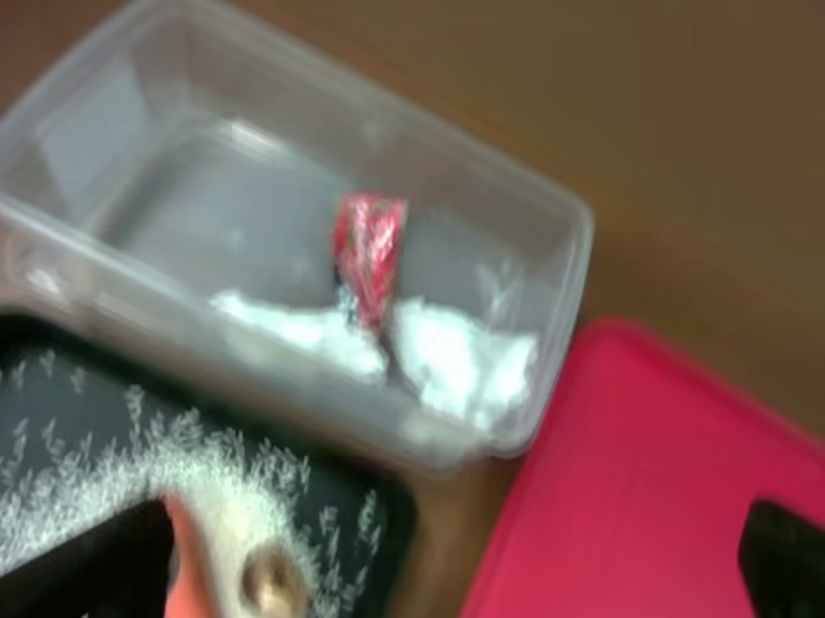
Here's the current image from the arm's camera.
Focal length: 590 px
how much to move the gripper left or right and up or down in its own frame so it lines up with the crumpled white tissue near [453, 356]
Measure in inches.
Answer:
The sideways and vertical offset from the gripper's axis to the crumpled white tissue near [453, 356] is 0.2 inches to the left and 4.6 inches down.
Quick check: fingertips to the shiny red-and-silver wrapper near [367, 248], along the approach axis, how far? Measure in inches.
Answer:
I'd say 13.3 inches.
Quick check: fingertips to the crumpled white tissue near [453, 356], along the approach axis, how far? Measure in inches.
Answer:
I'd say 10.3 inches.
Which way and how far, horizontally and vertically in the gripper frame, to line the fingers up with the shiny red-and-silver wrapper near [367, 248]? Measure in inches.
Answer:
To center the shiny red-and-silver wrapper near [367, 248] on the tool axis, the gripper moves 2.8 inches to the left and 2.7 inches down.
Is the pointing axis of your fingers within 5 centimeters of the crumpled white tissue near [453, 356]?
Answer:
Nope
